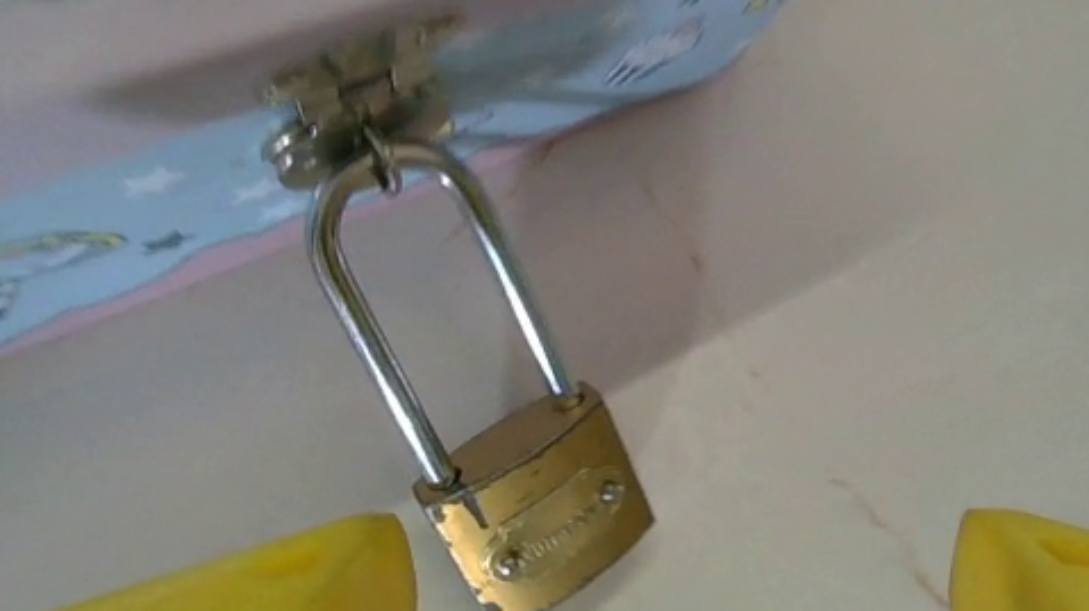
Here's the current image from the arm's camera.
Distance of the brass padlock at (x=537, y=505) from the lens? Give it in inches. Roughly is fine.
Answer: About 5 inches from the camera.
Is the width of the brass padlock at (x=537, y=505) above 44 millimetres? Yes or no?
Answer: no
